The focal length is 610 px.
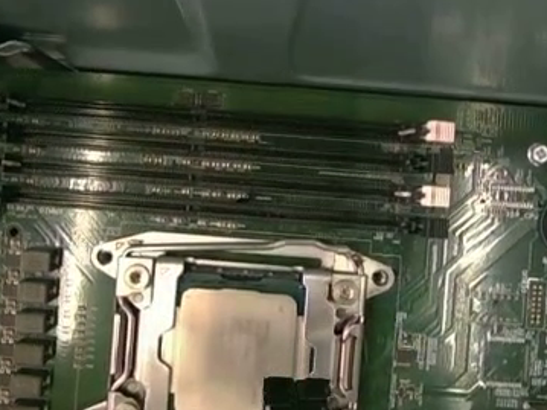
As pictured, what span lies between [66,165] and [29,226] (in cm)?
2.5

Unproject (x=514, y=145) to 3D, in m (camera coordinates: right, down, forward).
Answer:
(0.083, -0.021, 0.210)

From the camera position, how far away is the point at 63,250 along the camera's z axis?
20.5 cm

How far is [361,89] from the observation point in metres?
0.20

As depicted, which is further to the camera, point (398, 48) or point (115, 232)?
point (115, 232)

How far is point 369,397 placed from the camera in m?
0.21

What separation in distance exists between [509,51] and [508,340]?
108 mm

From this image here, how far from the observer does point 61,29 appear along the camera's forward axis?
6.75 inches

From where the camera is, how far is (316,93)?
0.21 m

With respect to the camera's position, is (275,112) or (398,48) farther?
(275,112)

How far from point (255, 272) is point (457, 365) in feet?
0.25

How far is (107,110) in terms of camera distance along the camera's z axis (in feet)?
0.67

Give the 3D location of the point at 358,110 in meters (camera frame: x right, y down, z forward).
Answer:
(0.029, -0.032, 0.206)

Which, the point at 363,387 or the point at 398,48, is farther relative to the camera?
the point at 363,387

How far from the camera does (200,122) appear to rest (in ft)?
0.67

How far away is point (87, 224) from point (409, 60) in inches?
4.63

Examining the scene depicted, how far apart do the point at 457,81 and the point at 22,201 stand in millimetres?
149

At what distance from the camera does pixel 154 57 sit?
194mm

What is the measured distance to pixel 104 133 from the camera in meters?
0.20

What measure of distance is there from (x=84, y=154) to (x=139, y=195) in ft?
0.08

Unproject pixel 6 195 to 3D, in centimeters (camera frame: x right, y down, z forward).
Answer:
(-9.0, -0.3, 20.0)
